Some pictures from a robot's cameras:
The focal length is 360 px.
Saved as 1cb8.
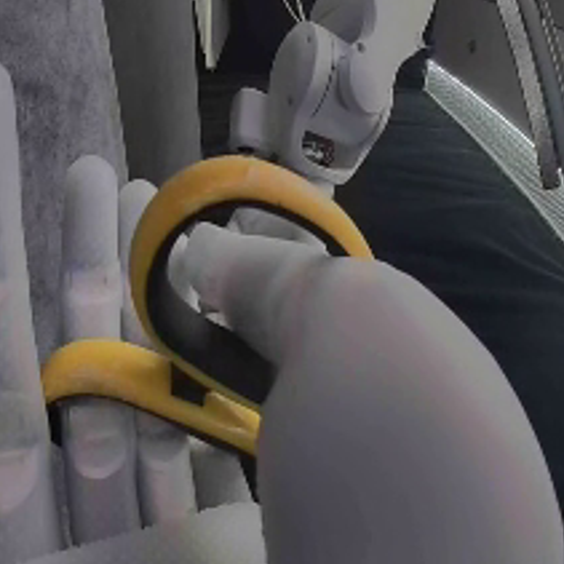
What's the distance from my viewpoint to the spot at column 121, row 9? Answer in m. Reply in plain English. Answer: The range from the camera to the spot at column 121, row 9 is 0.26 metres.
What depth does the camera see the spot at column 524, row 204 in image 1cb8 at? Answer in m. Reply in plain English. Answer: The spot at column 524, row 204 in image 1cb8 sits 1.55 metres from the camera.
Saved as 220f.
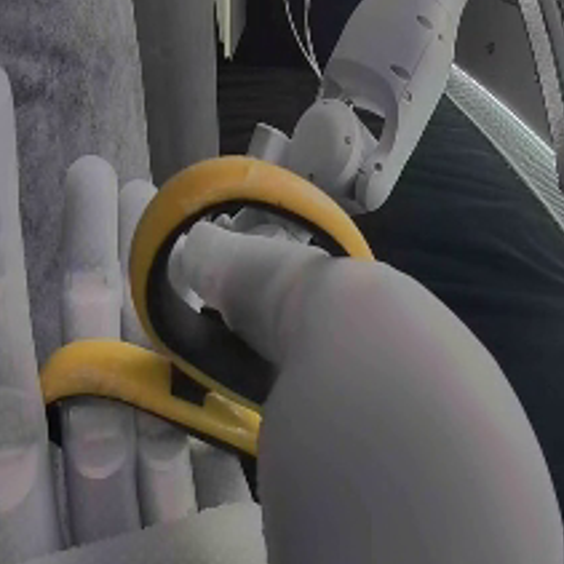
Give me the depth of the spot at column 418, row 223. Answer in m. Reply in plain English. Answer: The range from the camera to the spot at column 418, row 223 is 1.37 metres.
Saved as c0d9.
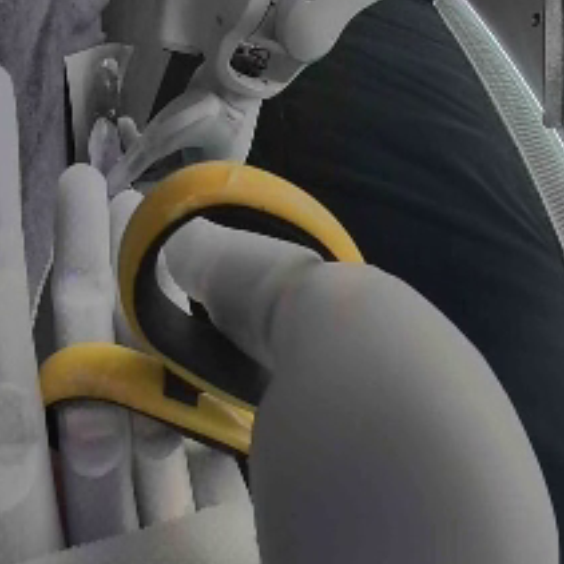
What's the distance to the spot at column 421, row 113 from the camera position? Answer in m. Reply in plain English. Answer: In camera coordinates, the spot at column 421, row 113 has a depth of 1.42 metres.
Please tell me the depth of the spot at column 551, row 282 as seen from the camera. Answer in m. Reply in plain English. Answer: The spot at column 551, row 282 is at a depth of 1.21 metres.
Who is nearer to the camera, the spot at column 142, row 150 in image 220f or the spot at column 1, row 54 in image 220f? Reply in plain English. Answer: In the depth comparison of the spot at column 142, row 150 in image 220f and the spot at column 1, row 54 in image 220f, the closer one is the spot at column 1, row 54 in image 220f.
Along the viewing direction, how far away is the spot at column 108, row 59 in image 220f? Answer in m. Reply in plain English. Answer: The depth at the spot at column 108, row 59 in image 220f is 0.20 metres.
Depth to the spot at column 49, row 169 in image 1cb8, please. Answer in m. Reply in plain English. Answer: Seen from the camera, the spot at column 49, row 169 in image 1cb8 lies at a depth of 0.17 metres.
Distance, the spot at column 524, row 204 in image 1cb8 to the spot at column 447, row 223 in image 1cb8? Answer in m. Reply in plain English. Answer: The spot at column 524, row 204 in image 1cb8 and the spot at column 447, row 223 in image 1cb8 are 0.53 metres apart.
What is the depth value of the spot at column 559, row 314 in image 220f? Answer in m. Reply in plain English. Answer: The camera sees the spot at column 559, row 314 in image 220f at a depth of 1.13 metres.
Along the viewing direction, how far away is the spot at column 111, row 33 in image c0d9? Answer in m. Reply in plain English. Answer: The camera sees the spot at column 111, row 33 in image c0d9 at a depth of 0.28 metres.
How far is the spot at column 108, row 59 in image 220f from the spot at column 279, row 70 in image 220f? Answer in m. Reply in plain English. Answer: The spot at column 108, row 59 in image 220f and the spot at column 279, row 70 in image 220f are 2.38 metres apart.
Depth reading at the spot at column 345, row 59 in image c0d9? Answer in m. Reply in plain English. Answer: From where the picture was taken, the spot at column 345, row 59 in image c0d9 is about 1.45 metres away.
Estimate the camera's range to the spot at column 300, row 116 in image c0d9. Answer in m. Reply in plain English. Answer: Seen from the camera, the spot at column 300, row 116 in image c0d9 lies at a depth of 1.21 metres.
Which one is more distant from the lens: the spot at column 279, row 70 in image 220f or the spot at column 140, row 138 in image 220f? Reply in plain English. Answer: Comparing the spot at column 140, row 138 in image 220f and the spot at column 279, row 70 in image 220f, the more distant object is the spot at column 279, row 70 in image 220f.
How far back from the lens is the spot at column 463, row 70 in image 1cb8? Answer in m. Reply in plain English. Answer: The spot at column 463, row 70 in image 1cb8 sits 2.00 metres from the camera.
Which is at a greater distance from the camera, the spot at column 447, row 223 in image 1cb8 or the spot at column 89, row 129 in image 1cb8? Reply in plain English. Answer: Out of the spot at column 447, row 223 in image 1cb8 and the spot at column 89, row 129 in image 1cb8, the one further from the camera is the spot at column 447, row 223 in image 1cb8.
